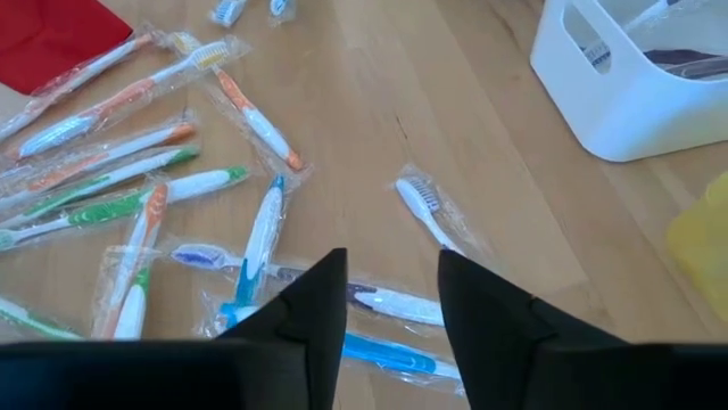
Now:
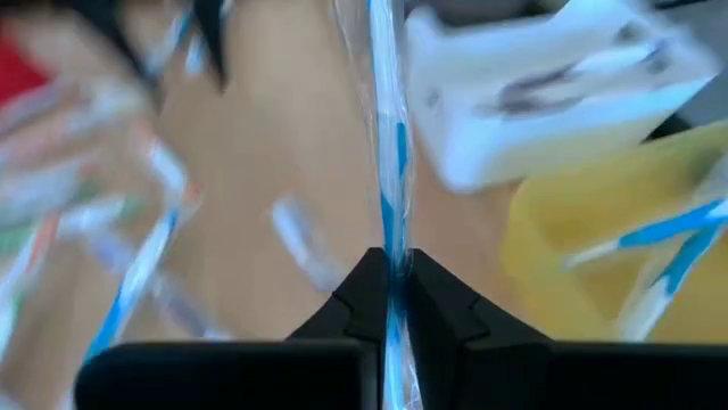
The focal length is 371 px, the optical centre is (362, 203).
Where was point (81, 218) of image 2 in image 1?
[188, 185]
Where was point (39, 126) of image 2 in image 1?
[123, 82]
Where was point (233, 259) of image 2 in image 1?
[356, 234]
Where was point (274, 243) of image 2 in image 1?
[399, 217]
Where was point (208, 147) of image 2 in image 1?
[309, 107]
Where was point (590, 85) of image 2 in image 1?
out of view
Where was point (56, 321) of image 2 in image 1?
[178, 296]
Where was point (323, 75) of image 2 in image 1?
[425, 26]
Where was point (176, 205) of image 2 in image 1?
[284, 171]
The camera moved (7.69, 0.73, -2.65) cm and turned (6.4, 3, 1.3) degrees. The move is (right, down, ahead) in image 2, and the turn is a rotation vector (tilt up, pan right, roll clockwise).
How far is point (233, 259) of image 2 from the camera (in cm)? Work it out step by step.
Same point in image 1: (356, 234)
Lens distortion: small
With the camera's turn undone = (356, 234) rotated by (-6.4, -3, -1.3) degrees = (337, 277)
Parallax in x = 337 − 233 = 104 px
Pixels from centre = 337 − 362 = -25 px
Depth = (focal length × move right − pixels from centre × move ahead) / parallax = (371 × 7.69 − (-25) × (-2.65)) / 104 = (2852.99 − 66.25) / 104 = 2786.74 / 104 = 26.8 cm
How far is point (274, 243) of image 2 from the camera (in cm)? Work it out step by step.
Same point in image 1: (399, 217)
Lens distortion: small
With the camera's turn undone = (399, 217) rotated by (-6.4, -3, -1.3) degrees = (381, 258)
Parallax in x = 381 − 274 = 107 px
Pixels from centre = 381 − 362 = 19 px
Depth = (focal length × move right − pixels from centre × move ahead) / parallax = (371 × 7.69 − 19 × (-2.65)) / 107 = (2852.99 − (-50.35)) / 107 = 2903.34 / 107 = 27.1 cm
